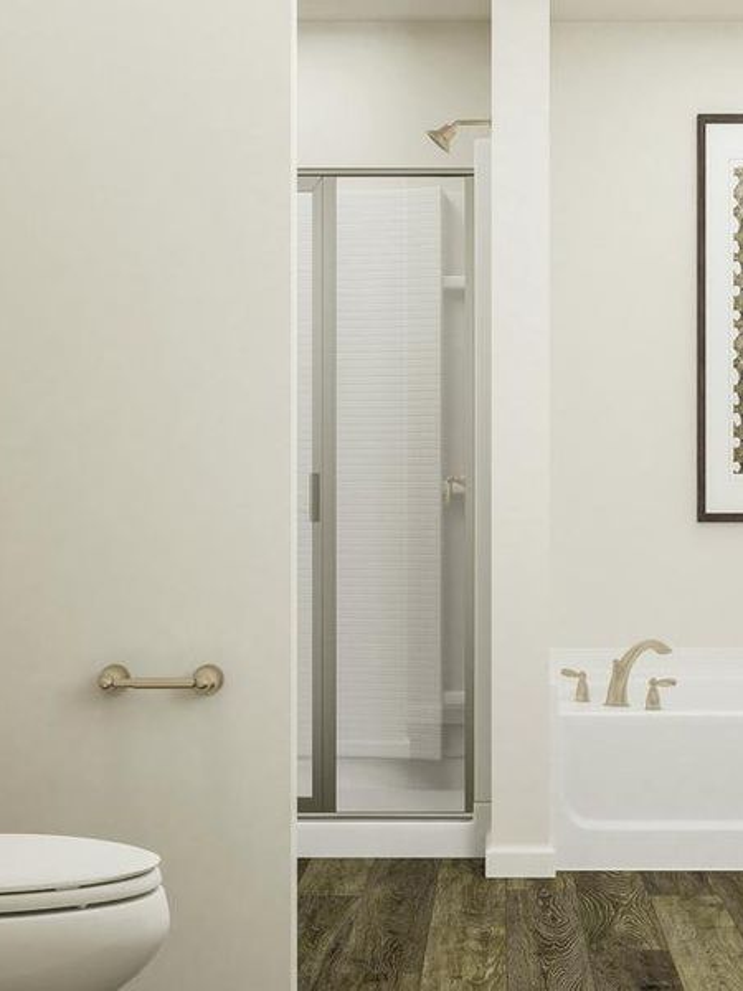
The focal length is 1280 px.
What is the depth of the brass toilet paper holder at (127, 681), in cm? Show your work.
Edges: (97, 679), (224, 679)
Physical size ≈ 20.3 cm
Apparent size = 224 - 97 = 127 px
Distance = focal length · physical size / apparent size = 1280 · 20.3 / 127 = 204.6 cm
